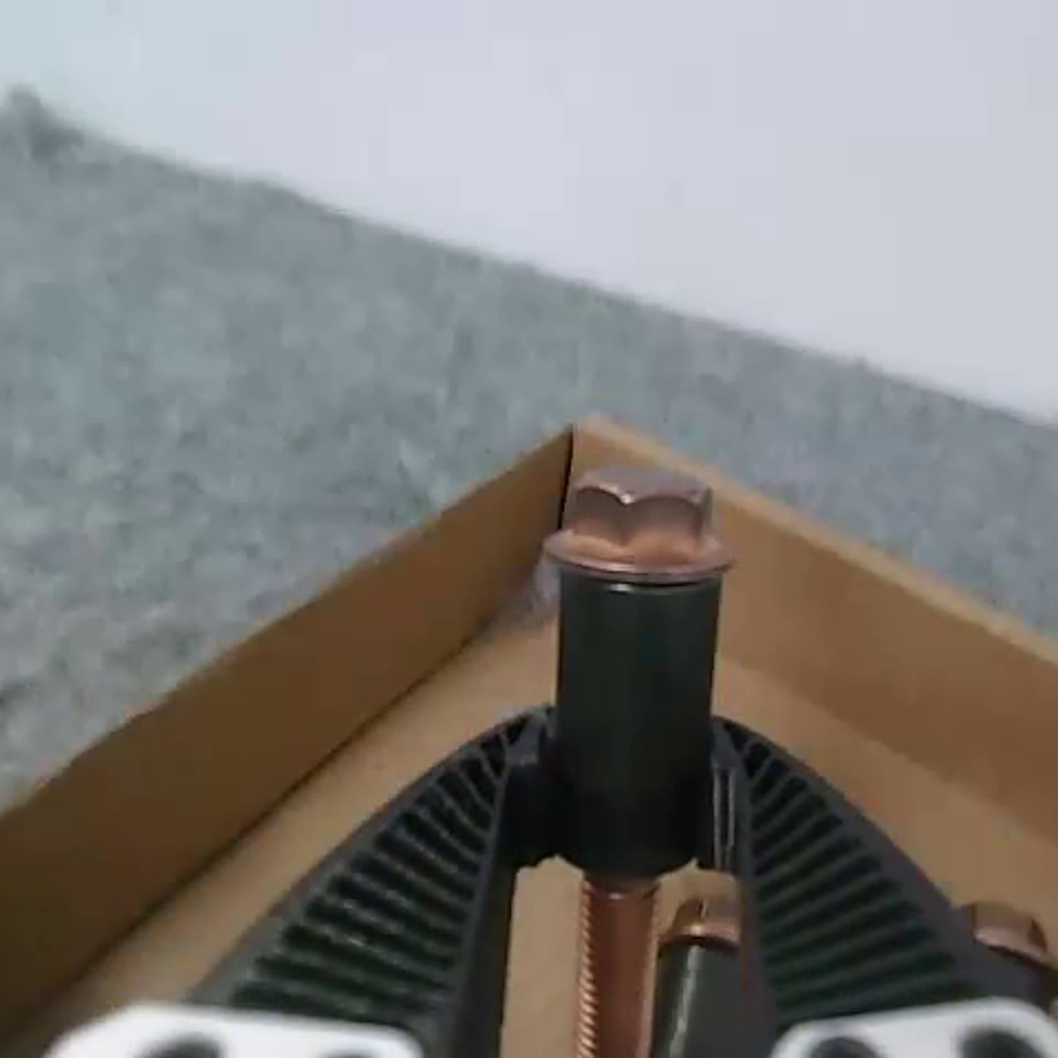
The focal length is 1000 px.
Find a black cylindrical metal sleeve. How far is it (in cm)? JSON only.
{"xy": [633, 640], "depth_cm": 10.9}
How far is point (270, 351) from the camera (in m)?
0.327
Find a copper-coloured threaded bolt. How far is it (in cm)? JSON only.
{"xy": [618, 909], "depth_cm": 12.3}
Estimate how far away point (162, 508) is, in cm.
26.8
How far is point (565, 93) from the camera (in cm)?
34.3
